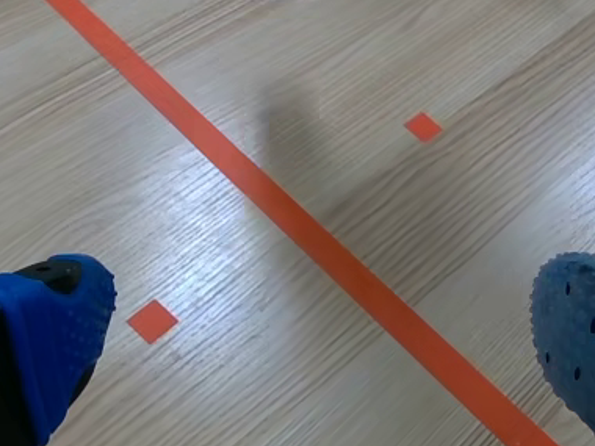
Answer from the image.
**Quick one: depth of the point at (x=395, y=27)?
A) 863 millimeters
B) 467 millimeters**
B)

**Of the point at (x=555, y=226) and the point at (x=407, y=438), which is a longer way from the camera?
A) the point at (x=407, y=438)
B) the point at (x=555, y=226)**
B)

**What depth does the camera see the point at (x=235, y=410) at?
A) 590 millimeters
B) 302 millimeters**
B)

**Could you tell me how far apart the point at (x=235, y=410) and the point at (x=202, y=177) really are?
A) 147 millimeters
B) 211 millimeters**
A)

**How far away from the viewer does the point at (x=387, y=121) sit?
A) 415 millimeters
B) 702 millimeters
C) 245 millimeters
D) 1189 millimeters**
A)

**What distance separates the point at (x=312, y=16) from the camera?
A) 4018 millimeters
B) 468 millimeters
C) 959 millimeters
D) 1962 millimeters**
B)

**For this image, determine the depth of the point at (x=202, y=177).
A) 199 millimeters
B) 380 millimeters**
B)

